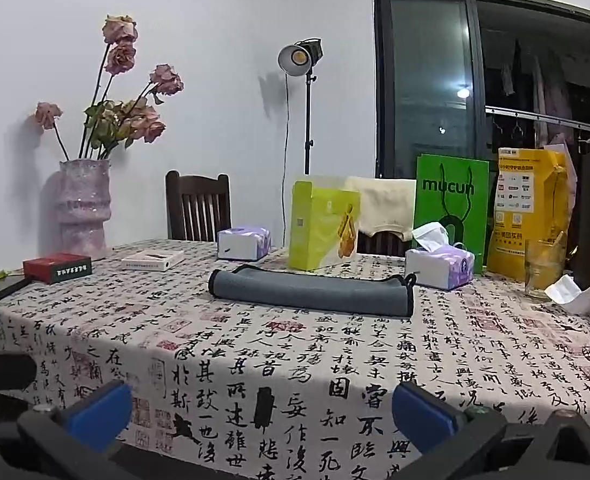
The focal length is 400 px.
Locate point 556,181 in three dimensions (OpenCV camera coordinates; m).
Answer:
(0.612, -0.154, 0.791)

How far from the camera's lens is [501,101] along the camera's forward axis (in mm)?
3103

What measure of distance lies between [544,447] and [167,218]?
1403mm

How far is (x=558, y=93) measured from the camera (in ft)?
9.49

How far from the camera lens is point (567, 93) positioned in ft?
9.60

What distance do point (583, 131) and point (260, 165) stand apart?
2.72 metres

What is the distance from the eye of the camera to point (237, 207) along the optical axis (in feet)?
6.26

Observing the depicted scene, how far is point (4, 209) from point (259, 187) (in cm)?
150.5

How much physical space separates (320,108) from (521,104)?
80.10 inches

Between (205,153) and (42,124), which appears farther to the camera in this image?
(205,153)

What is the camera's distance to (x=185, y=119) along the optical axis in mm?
1439

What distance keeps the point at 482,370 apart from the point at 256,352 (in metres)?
0.23

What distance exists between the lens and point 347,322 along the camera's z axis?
1.646ft

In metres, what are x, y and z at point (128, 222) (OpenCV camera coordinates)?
(-0.509, -0.064, 1.170)

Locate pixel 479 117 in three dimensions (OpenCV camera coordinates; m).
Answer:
(1.134, -0.772, 2.210)

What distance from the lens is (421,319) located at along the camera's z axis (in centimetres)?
52.4

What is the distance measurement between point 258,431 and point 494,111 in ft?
10.37

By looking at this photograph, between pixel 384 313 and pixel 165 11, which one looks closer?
pixel 384 313

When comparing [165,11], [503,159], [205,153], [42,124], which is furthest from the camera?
[205,153]

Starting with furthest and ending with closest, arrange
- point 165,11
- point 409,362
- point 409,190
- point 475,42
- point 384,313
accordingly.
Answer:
point 475,42, point 409,190, point 165,11, point 384,313, point 409,362

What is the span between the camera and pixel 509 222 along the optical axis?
0.86 m

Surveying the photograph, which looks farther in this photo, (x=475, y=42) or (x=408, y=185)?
(x=475, y=42)

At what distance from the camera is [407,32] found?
2.29 m
